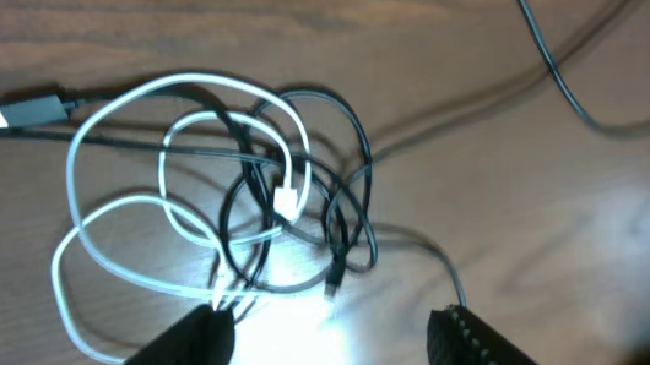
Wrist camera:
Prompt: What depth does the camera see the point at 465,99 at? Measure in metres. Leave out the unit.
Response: 0.278

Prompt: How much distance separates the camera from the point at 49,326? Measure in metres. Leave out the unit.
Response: 0.237

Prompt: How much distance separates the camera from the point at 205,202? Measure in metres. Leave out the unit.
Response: 0.245

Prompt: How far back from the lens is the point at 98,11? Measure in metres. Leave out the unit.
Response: 0.206

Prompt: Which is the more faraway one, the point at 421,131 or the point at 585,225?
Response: point at 585,225

